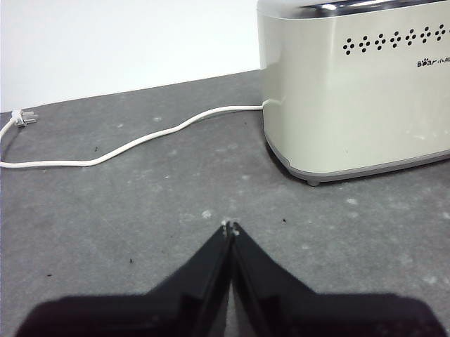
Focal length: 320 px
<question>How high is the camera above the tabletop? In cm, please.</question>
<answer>21.1 cm.</answer>
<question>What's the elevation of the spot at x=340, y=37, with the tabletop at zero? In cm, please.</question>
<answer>15.3 cm.</answer>
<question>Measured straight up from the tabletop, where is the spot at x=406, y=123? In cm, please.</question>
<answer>6.6 cm.</answer>
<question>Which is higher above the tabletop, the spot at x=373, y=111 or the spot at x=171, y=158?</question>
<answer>The spot at x=373, y=111.</answer>
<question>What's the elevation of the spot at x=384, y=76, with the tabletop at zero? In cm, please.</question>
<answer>11.6 cm.</answer>
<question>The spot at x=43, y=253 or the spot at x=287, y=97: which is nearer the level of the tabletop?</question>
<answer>The spot at x=43, y=253.</answer>
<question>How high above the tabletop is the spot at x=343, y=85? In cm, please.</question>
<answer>11.4 cm.</answer>
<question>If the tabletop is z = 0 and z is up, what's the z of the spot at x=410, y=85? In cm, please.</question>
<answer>10.4 cm.</answer>
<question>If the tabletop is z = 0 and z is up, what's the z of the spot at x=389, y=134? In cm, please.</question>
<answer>5.8 cm.</answer>
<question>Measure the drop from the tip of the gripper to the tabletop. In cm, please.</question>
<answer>12.0 cm.</answer>
